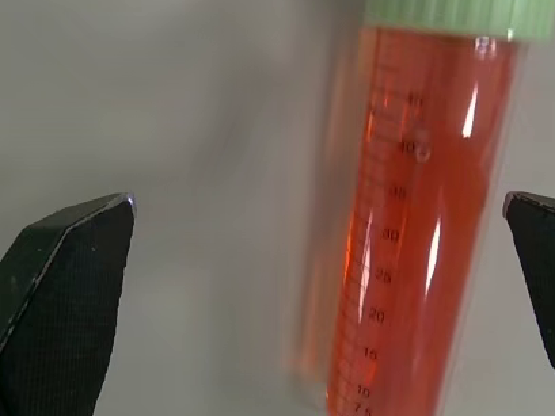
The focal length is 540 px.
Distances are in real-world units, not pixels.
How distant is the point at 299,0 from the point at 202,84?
29 millimetres

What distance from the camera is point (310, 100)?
0.126 m

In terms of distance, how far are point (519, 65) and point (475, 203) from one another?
3.4 cm

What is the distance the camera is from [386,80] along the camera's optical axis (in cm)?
10.6

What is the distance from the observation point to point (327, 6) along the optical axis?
11.8 centimetres

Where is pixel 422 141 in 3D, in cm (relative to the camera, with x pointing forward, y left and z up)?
(10.5, -2.8, 1.3)

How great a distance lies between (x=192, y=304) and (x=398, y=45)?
0.272 ft

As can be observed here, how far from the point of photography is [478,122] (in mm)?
106

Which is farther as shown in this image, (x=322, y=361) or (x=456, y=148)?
(x=322, y=361)

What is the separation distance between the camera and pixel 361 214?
11.6 cm

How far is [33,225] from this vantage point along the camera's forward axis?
77 millimetres

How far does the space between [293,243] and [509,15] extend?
0.072 m

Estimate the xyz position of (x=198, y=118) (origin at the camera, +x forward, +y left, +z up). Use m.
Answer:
(0.128, 0.019, 0.022)

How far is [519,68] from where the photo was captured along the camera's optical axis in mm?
118

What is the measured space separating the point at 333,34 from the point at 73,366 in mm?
86

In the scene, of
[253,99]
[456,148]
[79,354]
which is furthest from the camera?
[253,99]

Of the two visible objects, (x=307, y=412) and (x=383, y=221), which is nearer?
(x=383, y=221)

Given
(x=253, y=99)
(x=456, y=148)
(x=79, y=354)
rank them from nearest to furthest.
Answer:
1. (x=79, y=354)
2. (x=456, y=148)
3. (x=253, y=99)

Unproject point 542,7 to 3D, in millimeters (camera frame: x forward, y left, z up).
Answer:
(100, -50, 38)

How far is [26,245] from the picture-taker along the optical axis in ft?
0.237

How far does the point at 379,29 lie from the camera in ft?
0.347

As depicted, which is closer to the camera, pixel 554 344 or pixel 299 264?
pixel 554 344

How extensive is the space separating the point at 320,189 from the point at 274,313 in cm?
3.6
